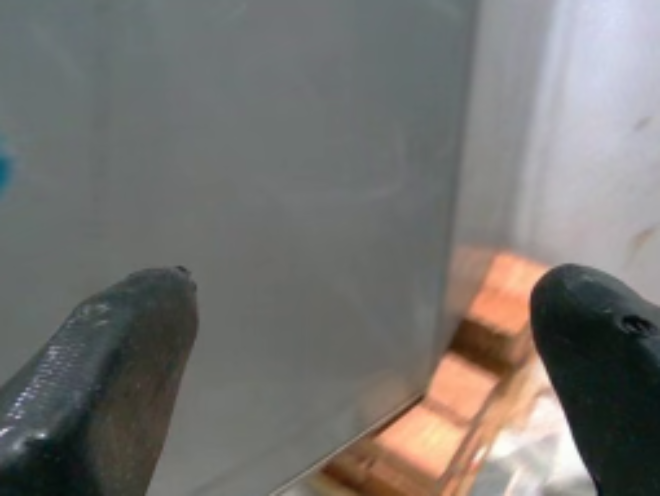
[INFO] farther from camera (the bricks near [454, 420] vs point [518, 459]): Point [518, 459].
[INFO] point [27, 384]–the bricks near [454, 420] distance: 72.7 cm.
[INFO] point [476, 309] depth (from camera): 87.5 cm.
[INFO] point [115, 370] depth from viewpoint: 6.6 cm.
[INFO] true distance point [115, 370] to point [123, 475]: 1.5 cm.
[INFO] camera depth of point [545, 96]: 85.1 cm.
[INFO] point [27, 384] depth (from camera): 6.1 cm.
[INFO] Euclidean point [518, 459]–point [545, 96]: 58.9 cm.
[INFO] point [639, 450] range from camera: 6.9 cm.
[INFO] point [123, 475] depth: 6.9 cm.
